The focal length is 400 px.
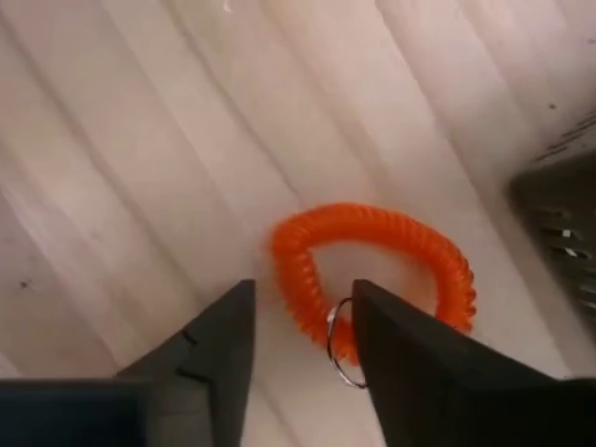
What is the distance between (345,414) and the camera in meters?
0.117

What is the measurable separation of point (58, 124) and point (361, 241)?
86 mm

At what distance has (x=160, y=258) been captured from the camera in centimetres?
10.4

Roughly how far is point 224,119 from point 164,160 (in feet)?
0.064

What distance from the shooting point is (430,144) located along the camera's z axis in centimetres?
12.6

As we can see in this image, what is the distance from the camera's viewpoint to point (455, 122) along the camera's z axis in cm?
12.8

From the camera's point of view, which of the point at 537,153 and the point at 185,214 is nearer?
the point at 185,214

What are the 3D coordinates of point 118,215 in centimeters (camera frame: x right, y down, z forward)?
(-4.6, -0.2, 10.1)

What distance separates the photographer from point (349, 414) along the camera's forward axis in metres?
0.117

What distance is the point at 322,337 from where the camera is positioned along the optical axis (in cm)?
11.2

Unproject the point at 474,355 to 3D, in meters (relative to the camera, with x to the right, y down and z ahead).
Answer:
(0.029, 0.022, 0.068)

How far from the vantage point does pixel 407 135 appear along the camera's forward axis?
0.124m

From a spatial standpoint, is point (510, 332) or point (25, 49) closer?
point (25, 49)

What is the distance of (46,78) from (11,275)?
0.164ft

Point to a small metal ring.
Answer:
(332, 339)

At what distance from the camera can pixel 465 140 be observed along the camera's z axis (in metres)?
0.129

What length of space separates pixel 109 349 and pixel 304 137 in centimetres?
7.7

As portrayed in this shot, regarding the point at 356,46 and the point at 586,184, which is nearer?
the point at 586,184
